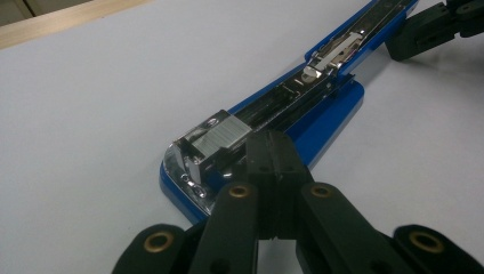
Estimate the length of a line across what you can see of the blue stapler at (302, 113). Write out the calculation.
Actual span ≈ 4.4 cm
Opposite edges: (278, 79), (327, 147)
Span in pixels = √((327 - 278)² + (147 - 79)²) = 84 px
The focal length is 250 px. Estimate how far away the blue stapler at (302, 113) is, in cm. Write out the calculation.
Depth = focal length × actual span / span in pixels = 250 × 4.4 / 84 = 13.1 cm
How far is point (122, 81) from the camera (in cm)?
17.4
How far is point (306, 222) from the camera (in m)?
0.066
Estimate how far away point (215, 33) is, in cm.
21.7
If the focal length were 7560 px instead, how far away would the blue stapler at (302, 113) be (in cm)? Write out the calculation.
Depth = focal length × actual span / span in pixels = 7560 × 4.4 / 84 = 396.0 cm
